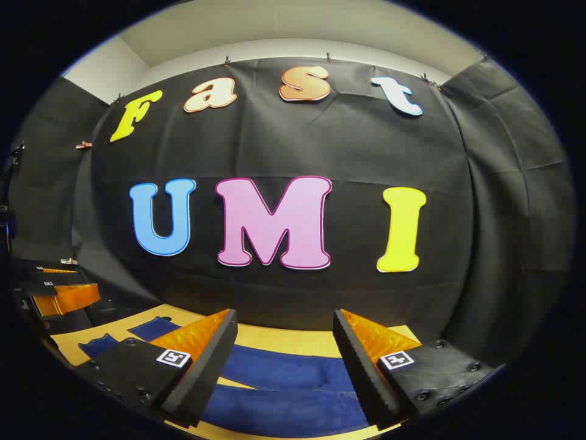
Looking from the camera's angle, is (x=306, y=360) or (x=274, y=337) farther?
(x=274, y=337)

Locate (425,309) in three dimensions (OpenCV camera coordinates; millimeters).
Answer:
(533, 395, 567)

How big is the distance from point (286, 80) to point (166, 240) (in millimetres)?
814

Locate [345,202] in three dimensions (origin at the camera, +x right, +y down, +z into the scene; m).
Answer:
(0.148, -0.056, 0.537)

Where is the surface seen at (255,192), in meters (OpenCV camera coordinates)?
(-0.107, -0.091, 0.548)

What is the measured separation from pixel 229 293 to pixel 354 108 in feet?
2.770

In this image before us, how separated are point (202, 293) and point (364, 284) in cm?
56.8

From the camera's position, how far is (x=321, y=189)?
53.4 cm

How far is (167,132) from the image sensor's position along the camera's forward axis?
0.578 metres

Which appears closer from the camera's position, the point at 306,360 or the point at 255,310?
the point at 306,360

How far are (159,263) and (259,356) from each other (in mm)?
529

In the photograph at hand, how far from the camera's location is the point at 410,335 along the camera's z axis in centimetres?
53.8

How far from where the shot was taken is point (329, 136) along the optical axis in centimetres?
54.6

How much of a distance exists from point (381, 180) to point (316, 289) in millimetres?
428

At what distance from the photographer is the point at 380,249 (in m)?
0.539

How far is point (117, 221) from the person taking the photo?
1.907 ft

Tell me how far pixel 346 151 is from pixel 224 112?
0.452 metres

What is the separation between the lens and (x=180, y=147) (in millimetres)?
580

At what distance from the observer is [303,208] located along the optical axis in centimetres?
53.7

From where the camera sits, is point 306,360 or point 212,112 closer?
point 306,360

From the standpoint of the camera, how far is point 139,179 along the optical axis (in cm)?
56.2
